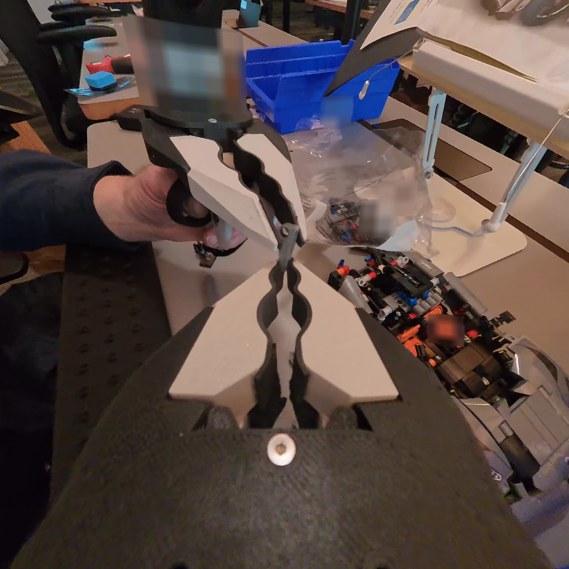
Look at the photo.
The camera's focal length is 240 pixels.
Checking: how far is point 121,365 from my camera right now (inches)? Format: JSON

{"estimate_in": 8.7}

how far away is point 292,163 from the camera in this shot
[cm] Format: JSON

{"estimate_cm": 46.0}

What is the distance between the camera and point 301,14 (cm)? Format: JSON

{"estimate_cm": 418.2}

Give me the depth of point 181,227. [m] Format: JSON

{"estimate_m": 0.234}

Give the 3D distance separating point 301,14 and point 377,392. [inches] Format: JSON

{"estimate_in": 247.8}

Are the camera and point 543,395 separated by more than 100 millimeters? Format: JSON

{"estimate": true}

